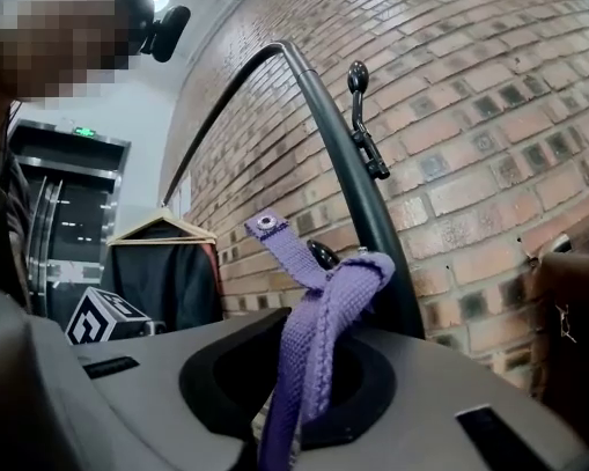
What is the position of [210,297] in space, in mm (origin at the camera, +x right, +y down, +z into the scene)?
(-309, 234, 599)

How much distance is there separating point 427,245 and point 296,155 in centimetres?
37.6

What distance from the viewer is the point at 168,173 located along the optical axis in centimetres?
165.9

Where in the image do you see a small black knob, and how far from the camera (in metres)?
(323,257), 0.132 metres

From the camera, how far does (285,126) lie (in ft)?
1.590

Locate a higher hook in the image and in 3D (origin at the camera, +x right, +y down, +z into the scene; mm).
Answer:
(361, 131), at (54, -83, 121)

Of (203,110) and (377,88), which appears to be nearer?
(377,88)

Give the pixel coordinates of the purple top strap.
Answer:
[315,336]

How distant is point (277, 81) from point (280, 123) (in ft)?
0.757

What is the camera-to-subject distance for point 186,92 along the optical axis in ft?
6.236

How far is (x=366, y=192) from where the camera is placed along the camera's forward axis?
0.116 m

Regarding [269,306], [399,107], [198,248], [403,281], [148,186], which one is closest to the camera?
[403,281]

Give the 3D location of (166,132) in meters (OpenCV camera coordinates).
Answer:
(-2.173, -1.688, 2.258)

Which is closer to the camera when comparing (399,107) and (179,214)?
(399,107)

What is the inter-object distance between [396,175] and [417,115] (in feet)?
0.445

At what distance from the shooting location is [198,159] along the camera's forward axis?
3.201 feet

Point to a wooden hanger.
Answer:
(164, 241)

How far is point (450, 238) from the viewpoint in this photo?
23.2 cm

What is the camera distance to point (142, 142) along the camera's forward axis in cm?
194.5

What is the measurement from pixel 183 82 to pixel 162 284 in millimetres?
4415

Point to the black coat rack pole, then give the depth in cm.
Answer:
(330,145), 13.1 cm

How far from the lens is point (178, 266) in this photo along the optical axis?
61.9 cm
